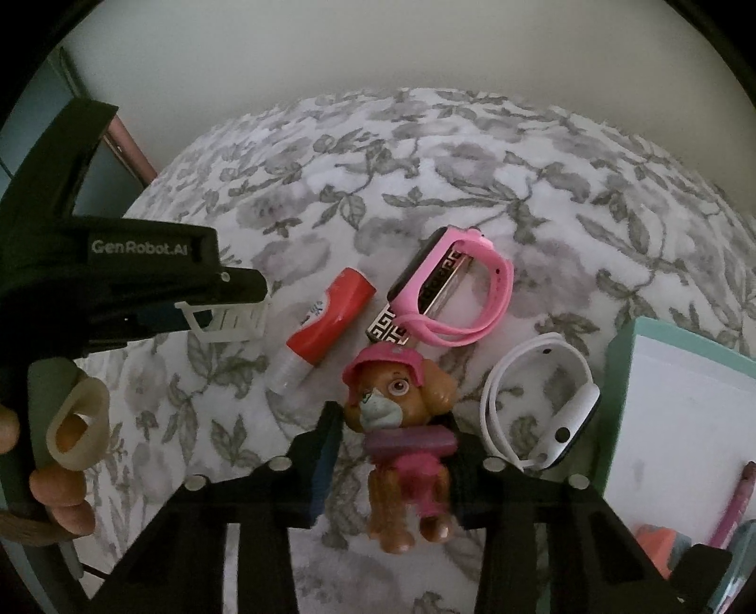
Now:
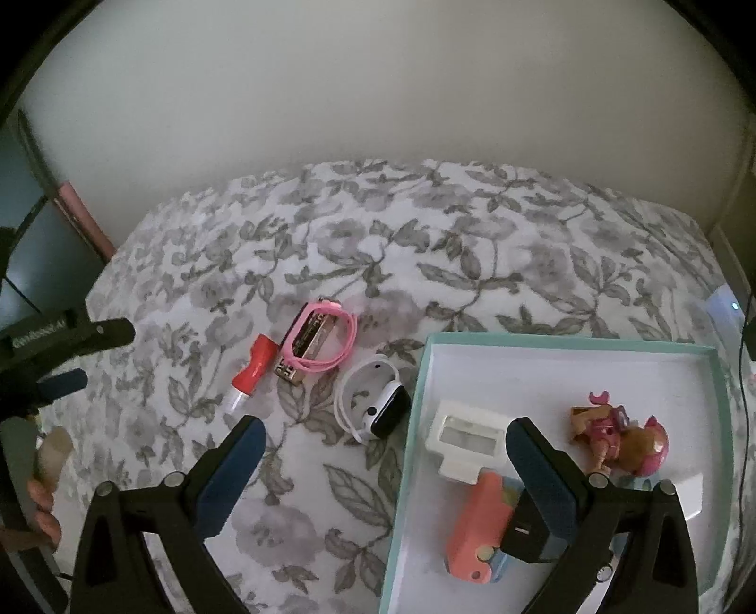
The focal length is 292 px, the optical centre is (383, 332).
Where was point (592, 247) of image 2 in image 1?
[732, 254]
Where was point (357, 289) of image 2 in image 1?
[501, 228]
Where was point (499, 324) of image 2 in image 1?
[673, 321]
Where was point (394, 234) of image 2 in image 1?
[543, 171]
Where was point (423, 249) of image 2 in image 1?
[580, 199]
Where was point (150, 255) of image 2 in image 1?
[194, 174]
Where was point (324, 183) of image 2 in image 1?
[429, 105]
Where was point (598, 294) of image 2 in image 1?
[742, 311]
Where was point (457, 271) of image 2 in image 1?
[624, 238]
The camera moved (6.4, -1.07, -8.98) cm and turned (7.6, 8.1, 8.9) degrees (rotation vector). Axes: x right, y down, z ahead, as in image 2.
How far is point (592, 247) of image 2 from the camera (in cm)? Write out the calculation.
Match in image 1: (732, 254)
Lens distortion: too large to triangulate
Depth ≈ 24.7 cm
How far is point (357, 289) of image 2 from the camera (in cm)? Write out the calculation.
Match in image 1: (501, 228)
Lens distortion: too large to triangulate
Depth ≈ 26.8 cm
